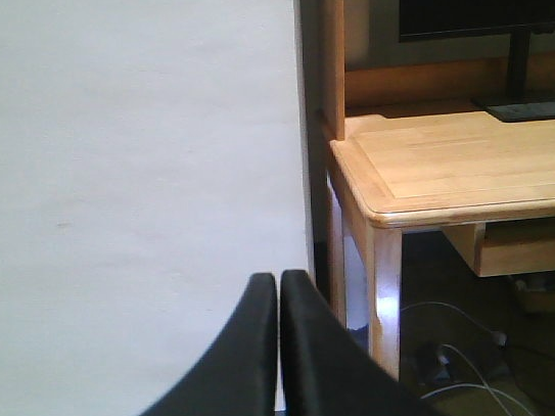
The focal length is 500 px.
Question: depth of the point at (550, 394)
Answer in inches. Format: JSON
Answer: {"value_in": 50.2}

Question: Between the point at (224, 413) and the point at (3, 267), which is at greater depth? Format: JSON
Answer: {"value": "point at (3, 267)"}

Question: Not the pixel distance, the real one: how far is the point at (550, 394) from the point at (223, 162), in inches? Format: JSON
Answer: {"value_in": 39.6}

Question: Guess how far the point at (223, 162) is from the lens. Answer in inches. Format: JSON
Answer: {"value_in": 35.0}

Question: Depth check: which is nearer the camera, the point at (141, 408) or the point at (1, 91)? Format: JSON
Answer: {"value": "point at (1, 91)"}

Question: At what distance from the camera does the point at (230, 208) appear, in inches? Format: JSON
Answer: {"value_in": 36.5}

Question: Length of the straight line joining the point at (224, 413) and the point at (1, 91), in inches? Format: JSON
Answer: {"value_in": 35.2}

